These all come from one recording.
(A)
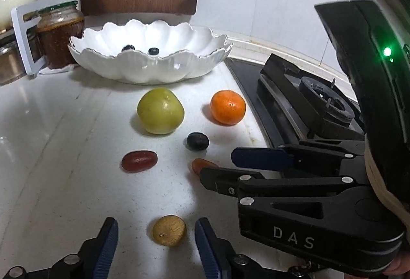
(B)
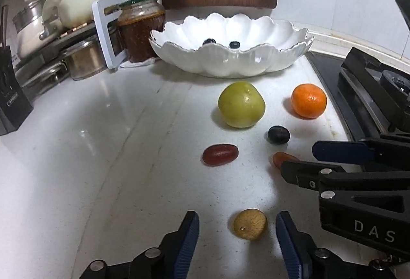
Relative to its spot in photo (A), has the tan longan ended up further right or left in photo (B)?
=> right
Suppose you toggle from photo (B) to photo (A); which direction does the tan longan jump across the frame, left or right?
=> left
